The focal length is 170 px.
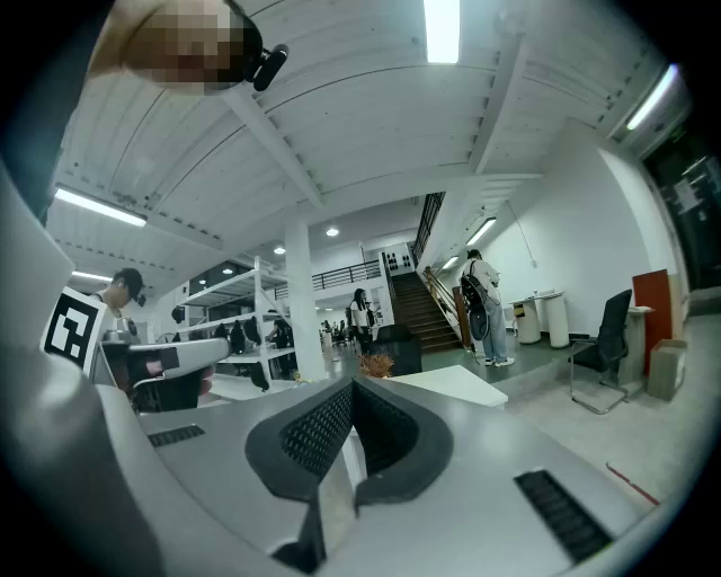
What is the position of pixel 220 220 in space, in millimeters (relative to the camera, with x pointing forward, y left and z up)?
(1872, 1900, 981)

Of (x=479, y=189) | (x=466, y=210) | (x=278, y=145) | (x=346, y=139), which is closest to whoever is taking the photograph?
(x=278, y=145)

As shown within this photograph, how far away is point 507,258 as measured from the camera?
111.35 inches

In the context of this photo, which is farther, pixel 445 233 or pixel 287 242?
pixel 445 233

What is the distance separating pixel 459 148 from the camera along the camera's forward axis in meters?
1.40

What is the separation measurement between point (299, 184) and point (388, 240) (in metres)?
6.10

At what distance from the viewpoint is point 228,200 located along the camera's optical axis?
1602 millimetres

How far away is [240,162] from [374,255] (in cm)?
637.3

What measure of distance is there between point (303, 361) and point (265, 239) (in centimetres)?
173.4

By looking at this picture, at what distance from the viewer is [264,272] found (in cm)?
160.1

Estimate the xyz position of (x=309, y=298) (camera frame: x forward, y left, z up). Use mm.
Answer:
(1914, 562, -77)

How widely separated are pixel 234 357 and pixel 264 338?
1.562 ft

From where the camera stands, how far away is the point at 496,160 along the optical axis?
1.48 metres

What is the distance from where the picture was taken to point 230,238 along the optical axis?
2.29 meters

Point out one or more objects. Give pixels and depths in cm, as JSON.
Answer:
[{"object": "plant", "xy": [377, 364], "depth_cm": 97.6}, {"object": "table", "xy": [451, 383], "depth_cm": 85.5}]

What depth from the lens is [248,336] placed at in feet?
4.48

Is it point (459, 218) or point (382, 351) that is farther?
point (459, 218)

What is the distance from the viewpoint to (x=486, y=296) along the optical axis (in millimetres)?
1806
